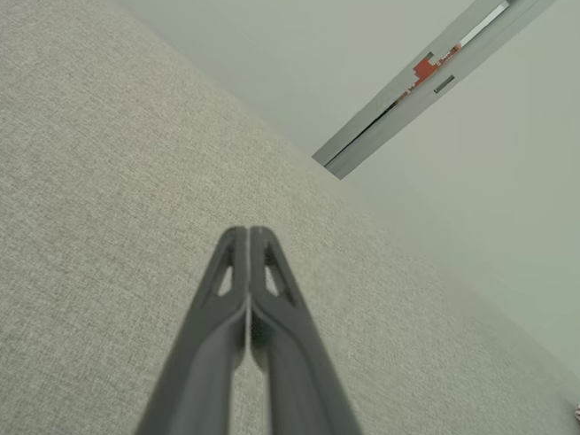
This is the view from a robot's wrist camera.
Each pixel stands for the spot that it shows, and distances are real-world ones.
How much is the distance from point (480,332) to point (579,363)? I'd say 0.801 m.
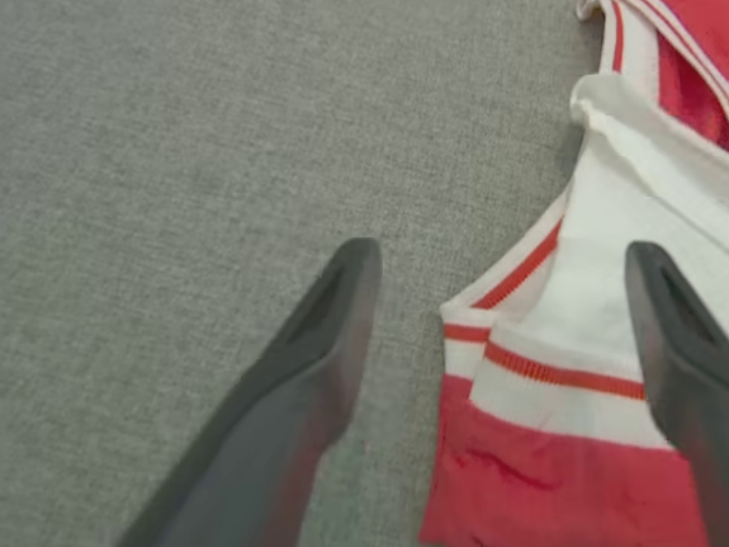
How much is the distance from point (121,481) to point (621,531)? I'd say 0.103 m.
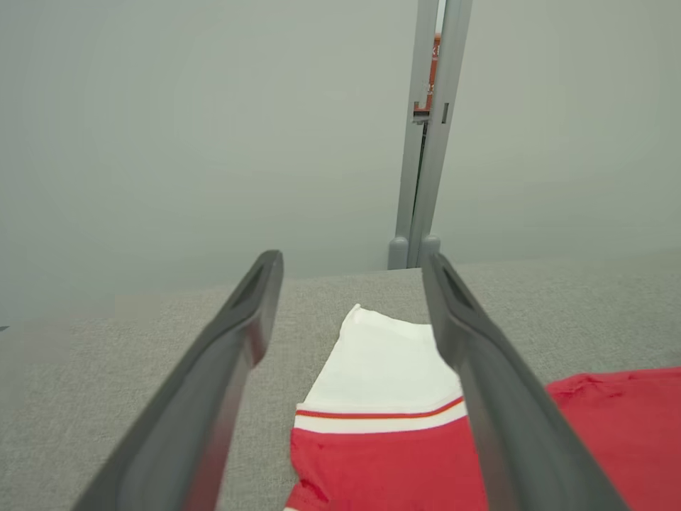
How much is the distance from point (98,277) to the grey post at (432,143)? I'd say 0.684 m.
